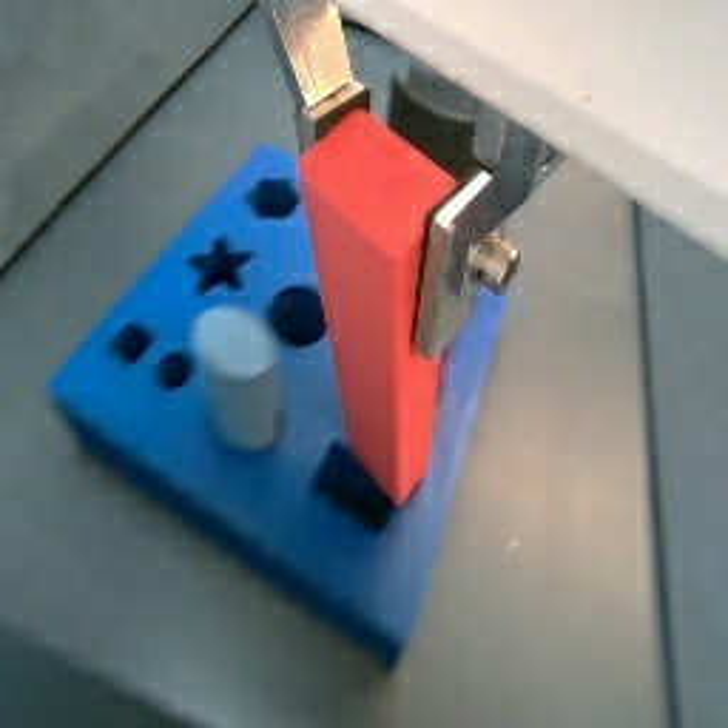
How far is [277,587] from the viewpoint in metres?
0.255

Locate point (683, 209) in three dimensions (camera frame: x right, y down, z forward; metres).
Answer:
(0.048, -0.017, 0.064)

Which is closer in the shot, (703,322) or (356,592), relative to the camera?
(356,592)

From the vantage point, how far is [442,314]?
0.383 feet

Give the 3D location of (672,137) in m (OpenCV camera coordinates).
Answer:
(0.044, -0.024, 0.061)

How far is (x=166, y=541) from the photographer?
26.7 centimetres

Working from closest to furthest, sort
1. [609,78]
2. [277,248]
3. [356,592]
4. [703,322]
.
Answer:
[609,78], [356,592], [277,248], [703,322]

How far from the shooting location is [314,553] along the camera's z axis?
0.730 ft

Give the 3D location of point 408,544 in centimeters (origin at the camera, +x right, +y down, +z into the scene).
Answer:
(2.7, 6.8, 22.9)

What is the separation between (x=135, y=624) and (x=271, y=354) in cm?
14.1

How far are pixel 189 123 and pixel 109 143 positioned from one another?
0.083 m

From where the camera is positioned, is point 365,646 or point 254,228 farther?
point 254,228

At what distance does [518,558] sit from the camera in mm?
283

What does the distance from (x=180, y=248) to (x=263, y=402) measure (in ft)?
0.468

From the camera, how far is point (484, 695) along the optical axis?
244 mm

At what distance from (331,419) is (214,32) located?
0.481 meters

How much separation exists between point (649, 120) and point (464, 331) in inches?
9.59

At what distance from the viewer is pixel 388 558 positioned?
8.84 inches

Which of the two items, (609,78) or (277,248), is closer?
(609,78)

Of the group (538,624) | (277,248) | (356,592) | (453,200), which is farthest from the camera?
(277,248)

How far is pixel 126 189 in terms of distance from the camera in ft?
1.376

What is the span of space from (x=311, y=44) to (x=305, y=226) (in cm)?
22.7

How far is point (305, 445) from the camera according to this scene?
25.0 centimetres
